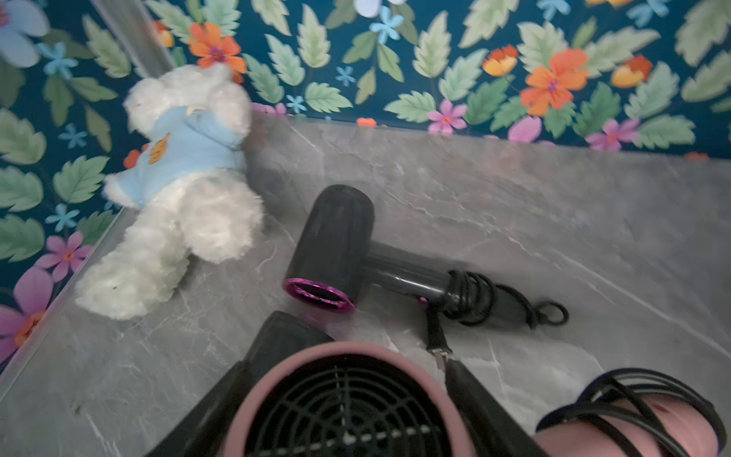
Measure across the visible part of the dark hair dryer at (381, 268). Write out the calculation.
True size ≈ 22.2 cm
Edges: (302, 233), (515, 327)
Size in the image = √((515 - 302)² + (327 - 233)²) = 233 px
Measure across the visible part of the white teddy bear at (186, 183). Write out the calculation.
True size ≈ 28.3 cm
Edges: (156, 303), (218, 64)
Size in the image = √((218 - 156)² + (303 - 64)²) = 247 px
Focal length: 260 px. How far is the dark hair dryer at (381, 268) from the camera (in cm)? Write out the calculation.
Depth = focal length · true size / size in the image = 260 · 22.2 / 233 = 24.8 cm
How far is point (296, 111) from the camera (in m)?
0.453
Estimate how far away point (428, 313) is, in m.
0.268
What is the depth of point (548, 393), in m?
0.241
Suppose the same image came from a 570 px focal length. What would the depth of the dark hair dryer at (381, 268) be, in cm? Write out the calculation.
Depth = focal length · true size / size in the image = 570 · 22.2 / 233 = 54.3 cm
